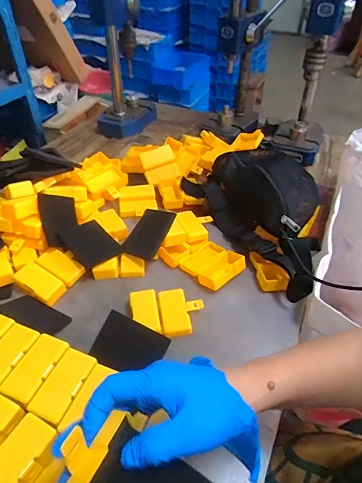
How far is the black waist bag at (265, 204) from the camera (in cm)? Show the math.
Endpoints: (183, 178), (302, 299)
Actual span ≈ 33.9 cm
Span in pixels = sqrt((302 - 183)^2 + (299 - 178)^2) = 170 px
Focal length ≈ 350 px
Depth = focal length * actual span / span in pixels = 350 * 33.9 / 170 = 69.8 cm
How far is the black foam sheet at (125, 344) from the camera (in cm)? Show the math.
Endpoints: (101, 326), (162, 358)
Actual span ≈ 9.7 cm
Span in pixels = sqrt((162 - 101)^2 + (358 - 326)^2) = 69 px
Depth = focal length * actual span / span in pixels = 350 * 9.7 / 69 = 49.2 cm
